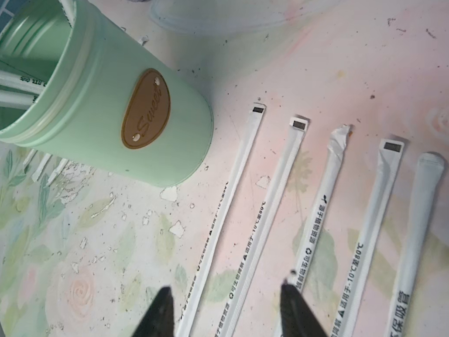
At its longest, the brown oval label measures roughly 5.6 centimetres.
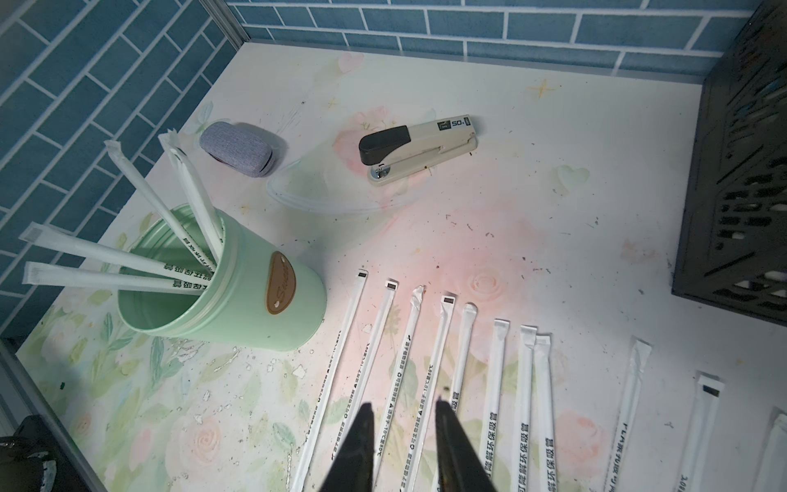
At its longest, the stapler located at x=397, y=151 measures roughly 14.5 centimetres.
